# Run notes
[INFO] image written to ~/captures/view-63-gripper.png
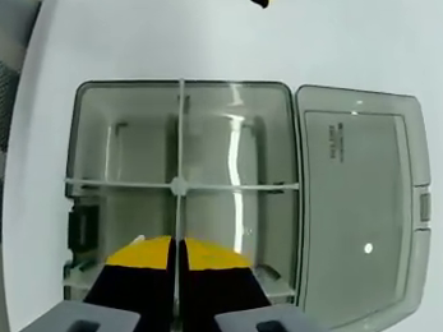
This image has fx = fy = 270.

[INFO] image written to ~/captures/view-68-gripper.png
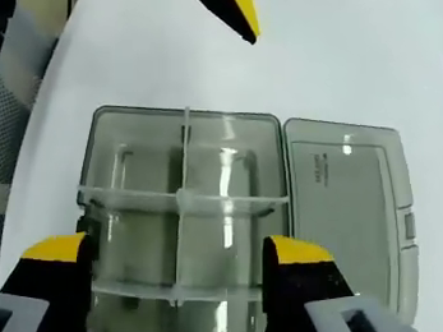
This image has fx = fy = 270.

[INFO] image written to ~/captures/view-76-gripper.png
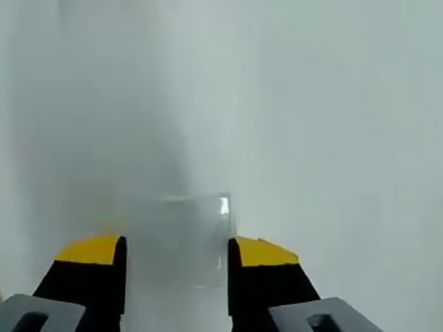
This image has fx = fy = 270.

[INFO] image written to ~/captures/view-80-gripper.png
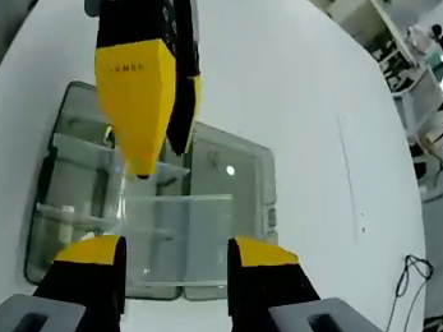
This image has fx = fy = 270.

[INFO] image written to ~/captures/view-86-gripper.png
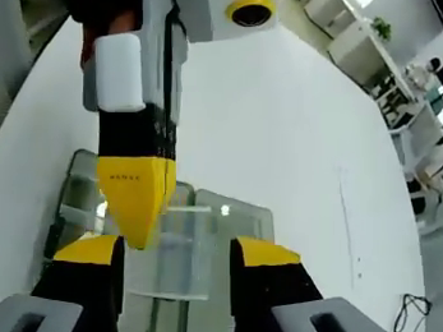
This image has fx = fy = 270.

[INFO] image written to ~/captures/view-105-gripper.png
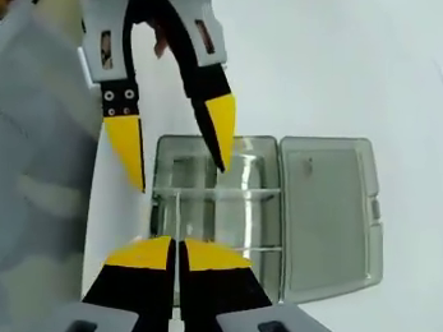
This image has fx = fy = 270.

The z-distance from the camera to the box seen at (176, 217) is 10.8 inches.
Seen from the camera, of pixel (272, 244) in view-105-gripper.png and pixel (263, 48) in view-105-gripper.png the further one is pixel (263, 48) in view-105-gripper.png.
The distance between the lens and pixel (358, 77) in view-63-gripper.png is 7.6 inches.
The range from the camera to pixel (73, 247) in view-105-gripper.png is 12.3 inches.
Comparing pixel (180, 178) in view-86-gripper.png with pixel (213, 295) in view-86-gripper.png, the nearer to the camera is pixel (213, 295) in view-86-gripper.png.
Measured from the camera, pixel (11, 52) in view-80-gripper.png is 7.7 inches away.
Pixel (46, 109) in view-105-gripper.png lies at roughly 10.1 inches from the camera.
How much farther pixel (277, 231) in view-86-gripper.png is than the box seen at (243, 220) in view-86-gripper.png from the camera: 2.5 inches.
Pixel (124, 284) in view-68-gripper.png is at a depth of 6.3 inches.
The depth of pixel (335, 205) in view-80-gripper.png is 16.8 inches.
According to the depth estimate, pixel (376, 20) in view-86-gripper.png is 127.1 inches from the camera.
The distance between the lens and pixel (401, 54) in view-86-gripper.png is 173.4 inches.
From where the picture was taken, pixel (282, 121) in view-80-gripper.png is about 16.0 inches away.
